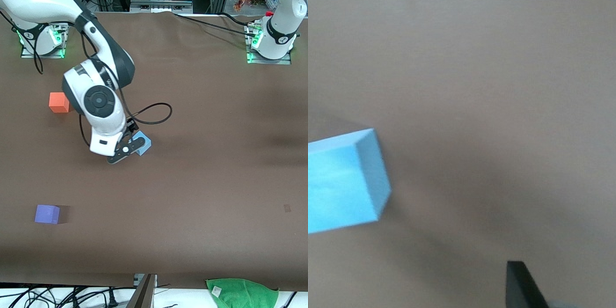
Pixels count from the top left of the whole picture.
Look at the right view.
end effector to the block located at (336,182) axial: 3.3 inches
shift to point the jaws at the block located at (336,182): left by 2.3 inches and up by 0.9 inches
